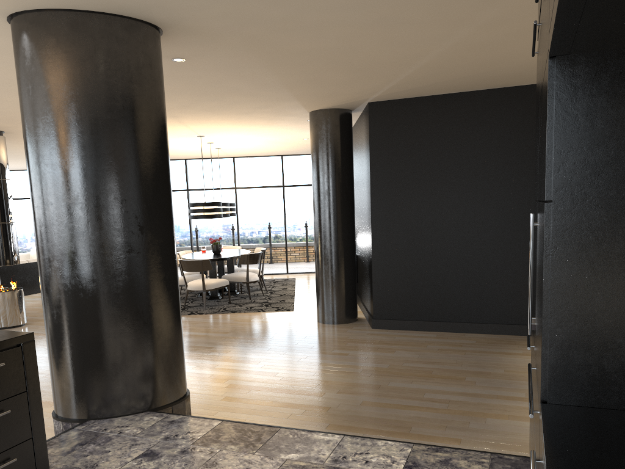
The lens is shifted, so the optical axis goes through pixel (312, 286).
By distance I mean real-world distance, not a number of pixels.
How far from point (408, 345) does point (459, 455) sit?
3105 millimetres

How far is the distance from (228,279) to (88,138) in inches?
237

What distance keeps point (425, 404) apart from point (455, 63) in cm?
296

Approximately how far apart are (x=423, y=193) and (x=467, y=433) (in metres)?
3.41

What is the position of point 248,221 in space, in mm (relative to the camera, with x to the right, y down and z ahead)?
(-1495, -1503, 12510)

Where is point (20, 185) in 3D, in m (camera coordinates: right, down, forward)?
(-7.33, -2.53, 13.52)

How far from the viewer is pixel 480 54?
449cm

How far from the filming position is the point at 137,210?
11.4 ft

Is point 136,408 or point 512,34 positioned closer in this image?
point 136,408

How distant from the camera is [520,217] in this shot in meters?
5.95

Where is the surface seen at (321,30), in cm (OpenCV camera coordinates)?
(7, -176, 372)

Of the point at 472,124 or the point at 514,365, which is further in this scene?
the point at 472,124

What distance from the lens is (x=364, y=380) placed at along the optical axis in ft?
15.7

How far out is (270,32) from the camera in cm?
370

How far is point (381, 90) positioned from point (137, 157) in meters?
3.24

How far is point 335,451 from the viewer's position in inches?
115

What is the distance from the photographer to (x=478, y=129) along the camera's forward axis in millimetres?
5968

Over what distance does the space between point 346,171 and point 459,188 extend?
1.48m

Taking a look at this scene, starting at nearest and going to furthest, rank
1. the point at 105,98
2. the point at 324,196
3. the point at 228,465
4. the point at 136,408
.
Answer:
the point at 228,465, the point at 105,98, the point at 136,408, the point at 324,196

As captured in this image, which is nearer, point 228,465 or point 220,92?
point 228,465

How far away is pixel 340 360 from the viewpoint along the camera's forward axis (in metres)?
5.41

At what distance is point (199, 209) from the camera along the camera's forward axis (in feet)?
28.2

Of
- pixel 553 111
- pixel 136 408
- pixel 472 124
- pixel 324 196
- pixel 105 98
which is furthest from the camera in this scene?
pixel 324 196
